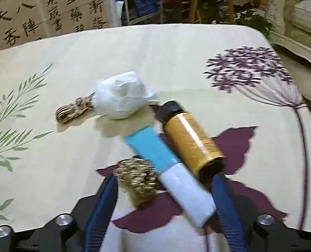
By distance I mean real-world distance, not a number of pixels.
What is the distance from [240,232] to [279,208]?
0.08m

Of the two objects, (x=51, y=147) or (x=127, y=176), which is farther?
(x=51, y=147)

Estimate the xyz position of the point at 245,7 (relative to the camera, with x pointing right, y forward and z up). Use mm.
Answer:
(1019, 2056, 1364)

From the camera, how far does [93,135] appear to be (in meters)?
0.19

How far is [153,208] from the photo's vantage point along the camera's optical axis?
0.14 meters

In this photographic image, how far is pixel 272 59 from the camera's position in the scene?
240 mm

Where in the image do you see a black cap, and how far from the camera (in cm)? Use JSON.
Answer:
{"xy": [170, 109], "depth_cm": 17.2}

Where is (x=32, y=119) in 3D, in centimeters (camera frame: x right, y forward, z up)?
(-13.6, 21.3, 0.7)

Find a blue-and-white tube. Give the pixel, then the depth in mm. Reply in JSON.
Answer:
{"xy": [170, 175], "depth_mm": 144}

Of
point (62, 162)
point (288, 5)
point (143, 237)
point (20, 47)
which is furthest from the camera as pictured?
point (288, 5)

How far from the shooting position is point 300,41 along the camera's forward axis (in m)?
1.13

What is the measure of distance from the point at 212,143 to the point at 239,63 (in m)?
0.14

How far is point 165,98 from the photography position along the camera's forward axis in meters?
0.21

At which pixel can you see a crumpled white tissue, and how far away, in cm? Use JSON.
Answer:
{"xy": [123, 96], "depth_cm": 18.0}

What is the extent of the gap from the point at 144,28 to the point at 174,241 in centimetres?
31.9

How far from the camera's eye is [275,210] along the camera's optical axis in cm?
12.1

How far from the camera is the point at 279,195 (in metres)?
0.13

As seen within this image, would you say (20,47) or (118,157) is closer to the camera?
(118,157)

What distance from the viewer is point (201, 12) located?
1118mm

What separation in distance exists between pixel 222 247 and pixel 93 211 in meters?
0.08
